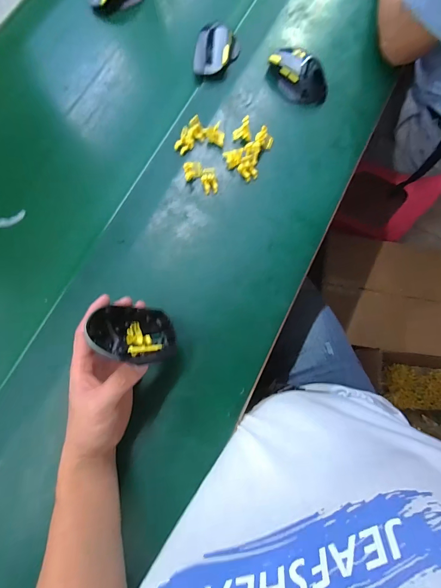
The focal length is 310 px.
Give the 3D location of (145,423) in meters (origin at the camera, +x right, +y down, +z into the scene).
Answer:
(-0.098, 0.169, 0.408)

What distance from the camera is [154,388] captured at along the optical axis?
1.384 ft

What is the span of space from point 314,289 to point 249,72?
0.407m

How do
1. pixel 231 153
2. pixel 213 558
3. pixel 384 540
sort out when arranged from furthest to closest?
pixel 231 153, pixel 213 558, pixel 384 540

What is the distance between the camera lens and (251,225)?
0.486 meters

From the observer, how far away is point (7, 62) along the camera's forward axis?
0.547 m

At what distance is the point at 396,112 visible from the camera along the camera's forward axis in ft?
2.195

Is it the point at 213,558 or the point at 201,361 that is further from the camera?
the point at 201,361

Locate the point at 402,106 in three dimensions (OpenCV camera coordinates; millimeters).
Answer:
(381, -394, 656)

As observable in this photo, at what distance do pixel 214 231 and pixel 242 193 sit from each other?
79mm

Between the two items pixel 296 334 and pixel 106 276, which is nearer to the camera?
pixel 106 276

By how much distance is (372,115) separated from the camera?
528 mm

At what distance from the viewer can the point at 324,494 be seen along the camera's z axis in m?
0.242

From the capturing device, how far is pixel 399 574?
0.176 m

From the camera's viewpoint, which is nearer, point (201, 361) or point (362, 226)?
point (201, 361)

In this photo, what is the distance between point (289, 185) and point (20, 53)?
530mm

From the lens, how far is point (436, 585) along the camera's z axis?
0.166 metres

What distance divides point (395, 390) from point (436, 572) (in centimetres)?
104.0

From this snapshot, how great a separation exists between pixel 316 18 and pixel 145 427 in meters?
0.765

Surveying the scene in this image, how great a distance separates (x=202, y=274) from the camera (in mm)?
473

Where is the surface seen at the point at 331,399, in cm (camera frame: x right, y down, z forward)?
(14.5, 13.8, 40.8)

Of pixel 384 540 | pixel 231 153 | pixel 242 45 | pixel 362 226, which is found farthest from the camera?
pixel 362 226

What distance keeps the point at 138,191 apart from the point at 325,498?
1.513 ft
